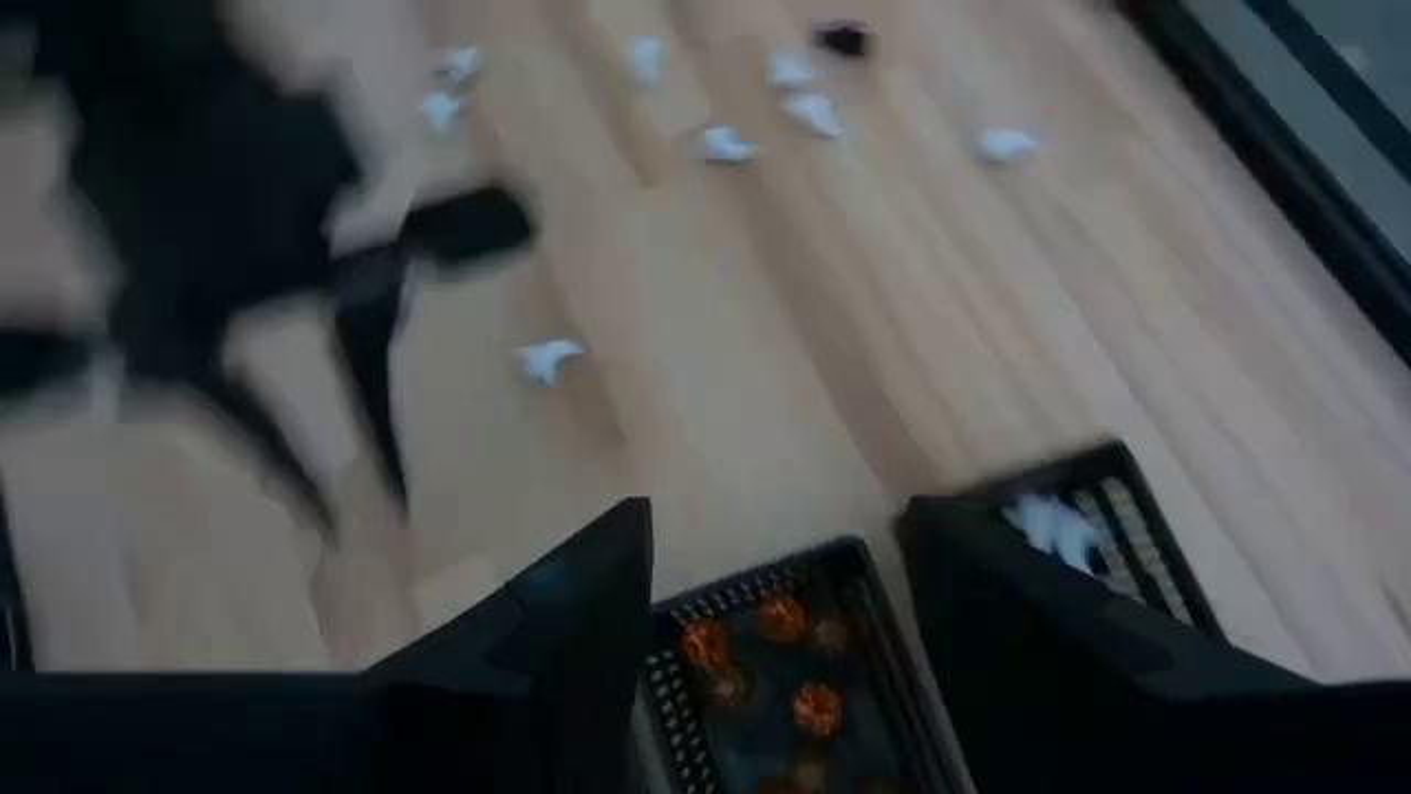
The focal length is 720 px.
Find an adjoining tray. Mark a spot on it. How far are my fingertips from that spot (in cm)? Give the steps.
Where the fingertips would meet: at (780, 521), depth ≈ 10.9 cm
Adjoining tray: at (728, 746), depth ≈ 33.9 cm
Forward = object depth - fingertip depth = 33.9 - 10.9 = 23.0 cm
Right of the fingertips ≈ -0.2 cm
Down from the fingertips ≈ 14.6 cm
Straight-line distance = √(forward² + right² + down²) = √(23.0² + (-0.2)² + 14.6²) = 27.2 cm
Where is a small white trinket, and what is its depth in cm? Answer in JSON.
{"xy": [541, 356], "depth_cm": 39.9}
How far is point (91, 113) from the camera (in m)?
0.20
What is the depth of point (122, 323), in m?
0.21
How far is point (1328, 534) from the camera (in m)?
0.35
